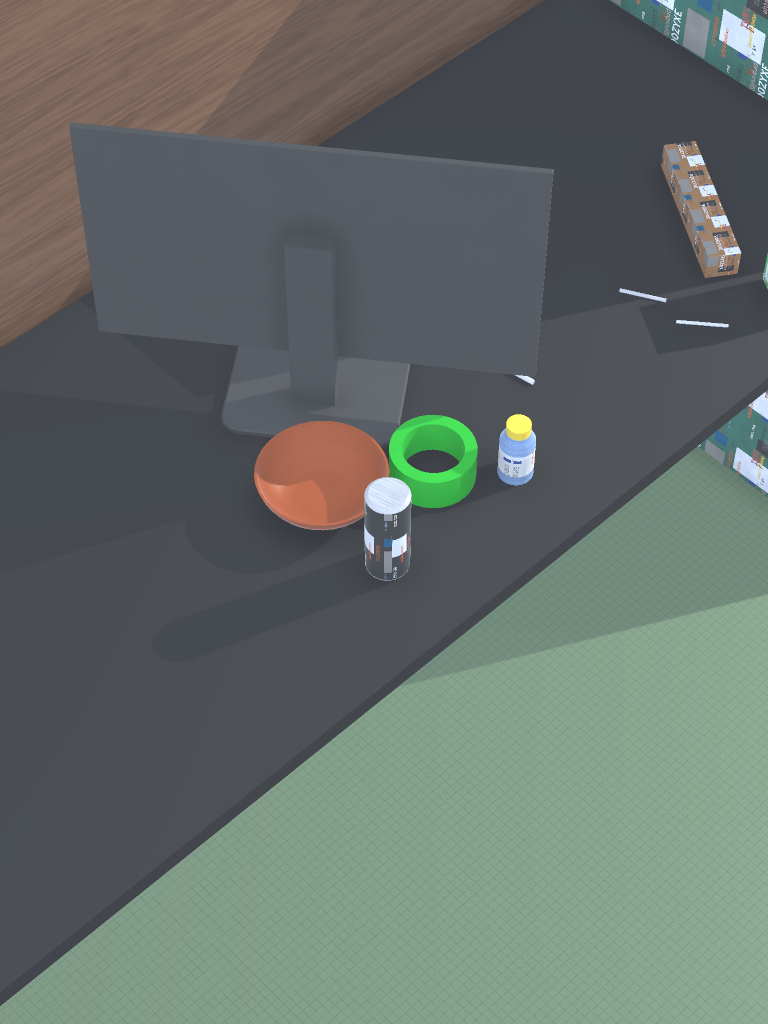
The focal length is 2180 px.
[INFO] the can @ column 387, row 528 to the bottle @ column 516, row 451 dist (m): 0.2
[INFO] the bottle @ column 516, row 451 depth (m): 2.6
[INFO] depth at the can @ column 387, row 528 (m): 2.5
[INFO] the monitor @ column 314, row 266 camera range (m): 2.5
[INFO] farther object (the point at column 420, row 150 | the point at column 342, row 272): point at column 420, row 150
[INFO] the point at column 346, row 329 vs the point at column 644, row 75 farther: point at column 644, row 75
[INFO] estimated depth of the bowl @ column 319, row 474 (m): 2.6
